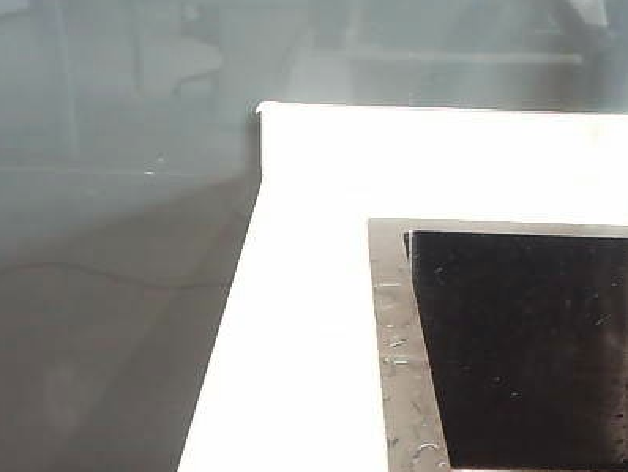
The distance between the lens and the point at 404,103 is 0.62 metres.
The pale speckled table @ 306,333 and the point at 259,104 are 0.30 metres apart.
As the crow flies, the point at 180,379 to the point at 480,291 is 0.35 metres.
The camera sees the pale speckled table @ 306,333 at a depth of 0.37 metres.
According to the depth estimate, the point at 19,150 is 0.64 metres from the camera.
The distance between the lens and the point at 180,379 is 0.73 metres.
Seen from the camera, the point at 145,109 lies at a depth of 0.62 metres.
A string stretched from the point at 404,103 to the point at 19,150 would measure 0.34 metres.
